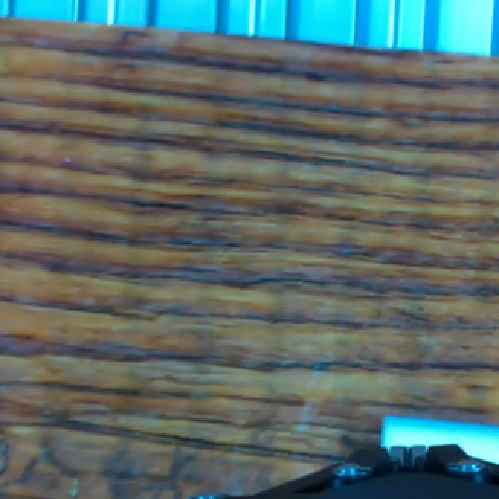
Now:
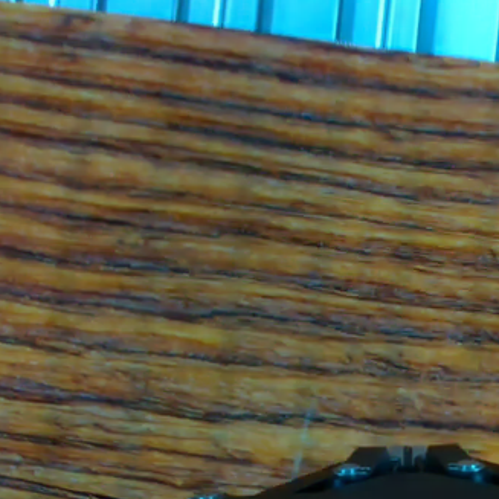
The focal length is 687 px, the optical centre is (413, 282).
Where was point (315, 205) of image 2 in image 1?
[343, 185]
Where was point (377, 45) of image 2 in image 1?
[389, 46]
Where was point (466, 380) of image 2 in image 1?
[476, 328]
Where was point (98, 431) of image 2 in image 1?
[171, 382]
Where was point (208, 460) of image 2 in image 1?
[265, 403]
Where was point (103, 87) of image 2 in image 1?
[159, 92]
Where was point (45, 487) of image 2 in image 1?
[128, 432]
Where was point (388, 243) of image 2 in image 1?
[407, 214]
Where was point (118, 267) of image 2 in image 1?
[181, 244]
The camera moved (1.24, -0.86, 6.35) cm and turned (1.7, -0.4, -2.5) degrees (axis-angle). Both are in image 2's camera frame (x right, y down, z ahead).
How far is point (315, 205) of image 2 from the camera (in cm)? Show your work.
In image 1: (343, 185)
Lens distortion: small
With the camera's turn undone = (343, 185) rotated by (-1.7, 0.4, 2.5) degrees = (352, 203)
Parallax in x = 352 − 315 = 37 px
Pixels from centre = 352 − 413 = -61 px
Depth = (focal length × move right − pixels from centre × move ahead) / parallax = (687 × 1.24 − (-61) × 6.35) / 37 = (851.88 − (-387.35)) / 37 = 1239.23 / 37 = 33.5 cm
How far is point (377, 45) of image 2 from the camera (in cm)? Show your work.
In image 1: (389, 46)
Lens distortion: small
With the camera's turn undone = (389, 46) rotated by (-1.7, 0.4, 2.5) degrees = (404, 68)
Parallax in x = 404 − 377 = 27 px
Pixels from centre = 404 − 413 = -9 px
Depth = (focal length × move right − pixels from centre × move ahead) / parallax = (687 × 1.24 − (-9) × 6.35) / 27 = (851.88 − (-57.15)) / 27 = 909.03 / 27 = 33.7 cm
